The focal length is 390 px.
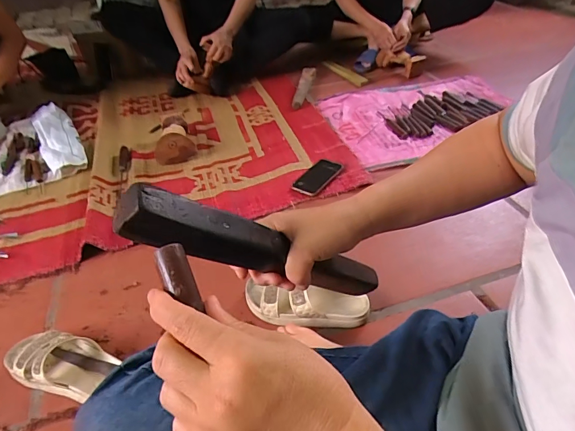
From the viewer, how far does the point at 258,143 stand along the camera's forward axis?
1.179 m

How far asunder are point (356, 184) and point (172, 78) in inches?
34.16

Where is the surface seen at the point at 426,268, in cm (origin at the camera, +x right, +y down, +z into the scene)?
(27.5, 10.4, 78.2)

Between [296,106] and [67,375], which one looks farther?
[296,106]

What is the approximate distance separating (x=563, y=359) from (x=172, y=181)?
964 millimetres

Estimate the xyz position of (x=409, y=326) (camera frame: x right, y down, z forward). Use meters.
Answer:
(0.127, 0.116, 0.412)

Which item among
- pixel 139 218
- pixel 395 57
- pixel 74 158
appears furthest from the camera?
pixel 395 57

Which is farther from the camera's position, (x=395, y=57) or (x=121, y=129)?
(x=395, y=57)

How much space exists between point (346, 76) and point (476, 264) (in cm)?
96.3

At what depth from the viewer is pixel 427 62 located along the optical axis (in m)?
1.468

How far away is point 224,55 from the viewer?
4.370 feet

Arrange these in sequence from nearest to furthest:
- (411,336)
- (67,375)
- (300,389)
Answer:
1. (300,389)
2. (411,336)
3. (67,375)

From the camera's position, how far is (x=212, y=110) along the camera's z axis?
51.95 inches

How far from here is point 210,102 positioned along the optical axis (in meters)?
1.367

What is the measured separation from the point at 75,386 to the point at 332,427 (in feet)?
1.774

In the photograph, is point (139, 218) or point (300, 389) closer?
point (300, 389)

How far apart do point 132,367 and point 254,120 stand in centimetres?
106.2

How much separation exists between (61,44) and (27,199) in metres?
1.021

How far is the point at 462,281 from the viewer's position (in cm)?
78.0

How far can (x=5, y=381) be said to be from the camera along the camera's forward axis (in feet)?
2.109

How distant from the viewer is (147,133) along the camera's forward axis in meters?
1.240

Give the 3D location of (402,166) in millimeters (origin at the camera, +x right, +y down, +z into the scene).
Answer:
(308, -132, 1058)

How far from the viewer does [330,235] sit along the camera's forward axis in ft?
1.144
